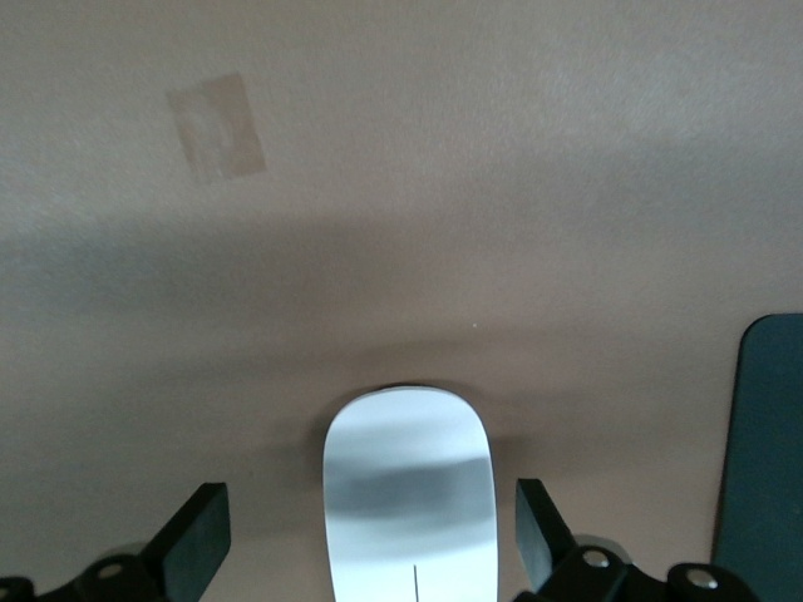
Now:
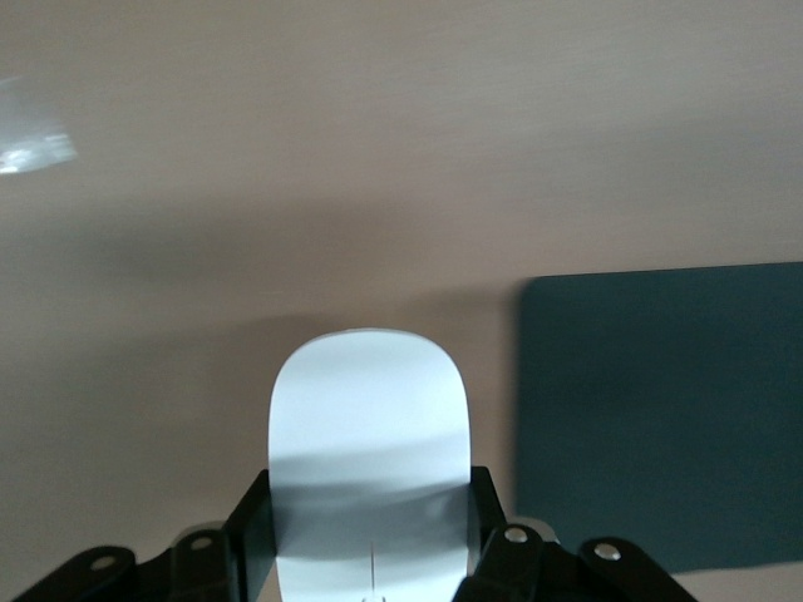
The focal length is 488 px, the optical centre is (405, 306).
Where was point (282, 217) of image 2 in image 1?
[491, 241]
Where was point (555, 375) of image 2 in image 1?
[773, 431]
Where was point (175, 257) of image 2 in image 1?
[363, 283]
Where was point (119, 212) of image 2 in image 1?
[308, 230]
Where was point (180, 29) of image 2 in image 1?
[401, 24]
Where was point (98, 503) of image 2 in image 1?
[241, 563]
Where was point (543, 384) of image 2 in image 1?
[759, 440]
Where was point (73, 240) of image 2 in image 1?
[252, 260]
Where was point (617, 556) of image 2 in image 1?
on the gripper
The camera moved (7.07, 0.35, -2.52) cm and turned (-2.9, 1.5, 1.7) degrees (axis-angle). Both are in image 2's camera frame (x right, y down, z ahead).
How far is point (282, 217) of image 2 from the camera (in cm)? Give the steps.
Same point in image 1: (491, 241)
Lens distortion: small
Without the rotation = (491, 241) rotated by (2.9, -1.5, -1.7) degrees = (476, 214)
Disparity in x = 476 - 282 = 194 px
Pixels from centre = 476 - 405 = 71 px
Depth = (focal length * move right - pixels from centre * move ahead) / disparity = (488 * 7.07 - 71 * (-2.52)) / 194 = (3450.16 - (-178.92)) / 194 = 3629.08 / 194 = 18.7 cm
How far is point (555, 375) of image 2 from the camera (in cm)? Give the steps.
Same point in image 1: (773, 431)
Lens distortion: small
Without the rotation = (773, 431) rotated by (2.9, -1.5, -1.7) degrees = (753, 392)
Disparity in x = 753 - 555 = 198 px
Pixels from centre = 753 - 405 = 348 px
Depth = (focal length * move right - pixels from centre * move ahead) / disparity = (488 * 7.07 - 348 * (-2.52)) / 198 = (3450.16 - (-876.96)) / 198 = 4327.12 / 198 = 21.9 cm
